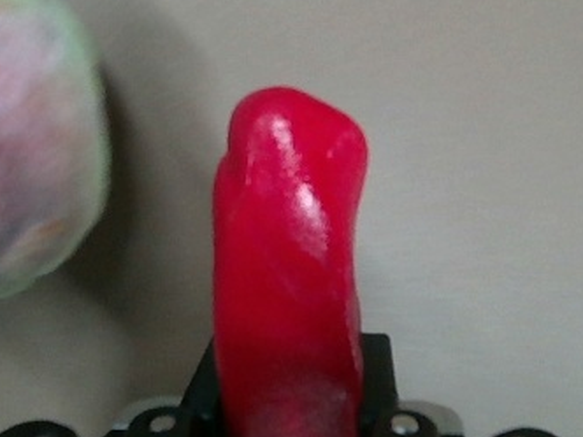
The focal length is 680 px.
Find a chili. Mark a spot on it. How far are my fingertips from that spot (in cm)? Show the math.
Where the fingertips would meet: at (300, 399), depth ≈ 16.4 cm
Chili: at (288, 295), depth ≈ 12.1 cm
Forward = object depth − fingertip depth = 12.1 − 16.4 = -4.3 cm
Right of the fingertips ≈ 0.1 cm
Down from the fingertips ≈ -3.5 cm
Total distance = √(forward² + right² + down²) = √((-4.3)² + 0.1² + (-3.5)²) = 5.5 cm
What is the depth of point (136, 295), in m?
0.19
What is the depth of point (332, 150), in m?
0.12
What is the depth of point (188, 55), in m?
0.19
